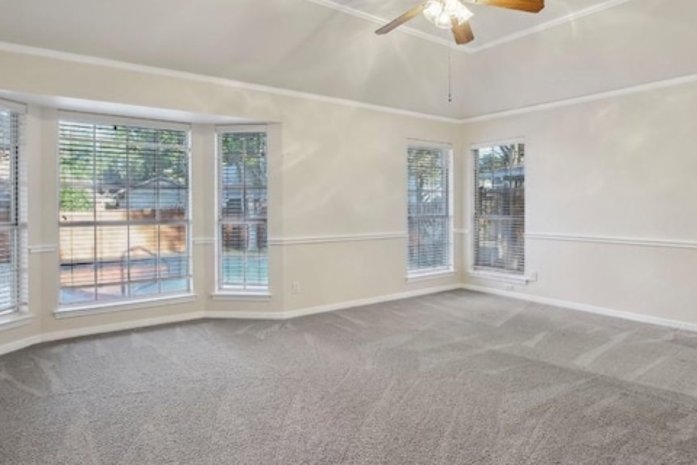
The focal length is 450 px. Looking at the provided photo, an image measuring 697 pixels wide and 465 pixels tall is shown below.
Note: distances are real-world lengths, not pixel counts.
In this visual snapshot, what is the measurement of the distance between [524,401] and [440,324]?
1.88 metres

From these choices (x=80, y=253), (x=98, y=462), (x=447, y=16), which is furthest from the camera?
(x=80, y=253)

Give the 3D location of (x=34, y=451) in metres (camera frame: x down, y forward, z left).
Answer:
(1.15, 2.52, 1.66)

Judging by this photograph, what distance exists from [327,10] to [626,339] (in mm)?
4118

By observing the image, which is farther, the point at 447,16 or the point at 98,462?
the point at 447,16

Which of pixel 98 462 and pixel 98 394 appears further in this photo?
pixel 98 394

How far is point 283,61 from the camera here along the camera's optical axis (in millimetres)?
4558

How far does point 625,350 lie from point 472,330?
135 centimetres

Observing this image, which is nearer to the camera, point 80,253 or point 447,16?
point 447,16

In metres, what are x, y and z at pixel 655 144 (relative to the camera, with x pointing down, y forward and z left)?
(-0.92, 4.56, -3.22)

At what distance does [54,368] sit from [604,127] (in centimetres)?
583

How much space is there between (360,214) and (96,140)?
297 centimetres

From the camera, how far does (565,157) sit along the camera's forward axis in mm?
5383

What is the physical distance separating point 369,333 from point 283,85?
110 inches

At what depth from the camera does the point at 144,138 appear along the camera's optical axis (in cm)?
489

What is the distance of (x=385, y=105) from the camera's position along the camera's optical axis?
575 centimetres

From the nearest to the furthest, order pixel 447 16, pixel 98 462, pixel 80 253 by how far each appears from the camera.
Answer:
pixel 98 462, pixel 447 16, pixel 80 253

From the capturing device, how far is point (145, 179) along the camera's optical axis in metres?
4.93

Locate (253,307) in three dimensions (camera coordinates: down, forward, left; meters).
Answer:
(0.83, 5.15, 1.06)

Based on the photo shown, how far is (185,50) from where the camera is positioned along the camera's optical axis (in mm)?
4165

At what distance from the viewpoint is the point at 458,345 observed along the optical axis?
4160mm

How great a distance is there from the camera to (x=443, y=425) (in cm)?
268

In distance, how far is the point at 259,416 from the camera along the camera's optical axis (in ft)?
9.33
